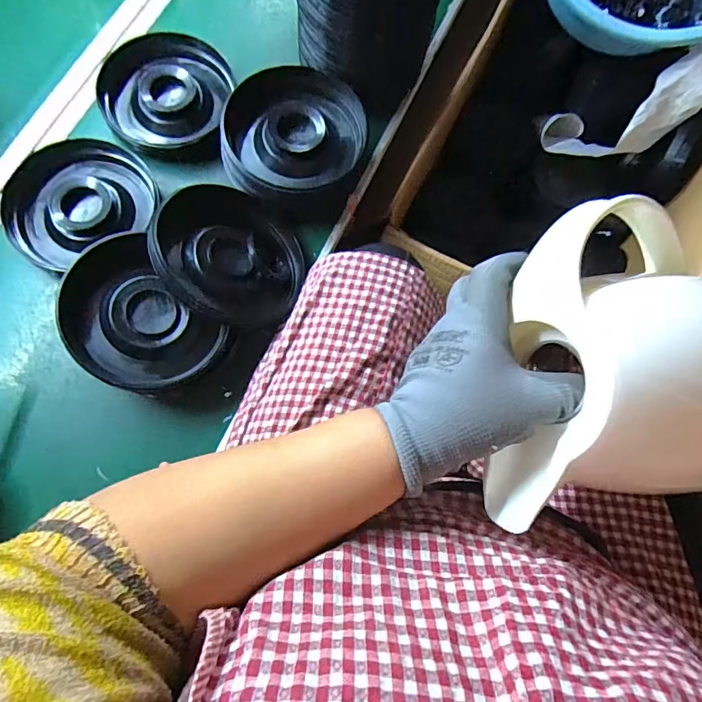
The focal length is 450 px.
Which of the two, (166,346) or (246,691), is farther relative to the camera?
(166,346)

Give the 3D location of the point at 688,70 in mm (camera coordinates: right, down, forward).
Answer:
(506, -420, 682)

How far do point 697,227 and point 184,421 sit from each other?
0.755m

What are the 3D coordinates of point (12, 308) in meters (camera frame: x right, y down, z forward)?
(-0.358, -0.045, 0.481)

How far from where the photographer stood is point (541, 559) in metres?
0.260

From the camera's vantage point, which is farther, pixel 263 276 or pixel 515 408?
pixel 263 276

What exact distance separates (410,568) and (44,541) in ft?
0.589

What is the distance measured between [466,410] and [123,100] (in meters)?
0.553

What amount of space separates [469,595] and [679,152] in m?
0.825

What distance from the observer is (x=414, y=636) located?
0.201m

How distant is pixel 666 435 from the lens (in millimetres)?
293

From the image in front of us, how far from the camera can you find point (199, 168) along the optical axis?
547 mm

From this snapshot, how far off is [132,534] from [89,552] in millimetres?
19

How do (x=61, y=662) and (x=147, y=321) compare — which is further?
(x=147, y=321)

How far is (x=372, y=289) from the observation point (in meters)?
0.438

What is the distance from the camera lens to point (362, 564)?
23.5 cm

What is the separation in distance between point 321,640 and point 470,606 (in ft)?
0.251

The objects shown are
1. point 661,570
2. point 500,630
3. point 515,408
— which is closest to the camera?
point 500,630

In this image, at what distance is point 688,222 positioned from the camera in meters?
0.698

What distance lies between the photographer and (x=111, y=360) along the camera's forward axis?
0.442m

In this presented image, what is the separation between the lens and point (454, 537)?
26.5 centimetres

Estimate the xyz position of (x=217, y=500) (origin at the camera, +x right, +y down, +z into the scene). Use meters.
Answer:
(-0.068, 0.077, 0.232)

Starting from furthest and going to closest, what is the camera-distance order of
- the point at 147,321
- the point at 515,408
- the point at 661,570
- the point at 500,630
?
the point at 147,321 > the point at 661,570 > the point at 515,408 > the point at 500,630
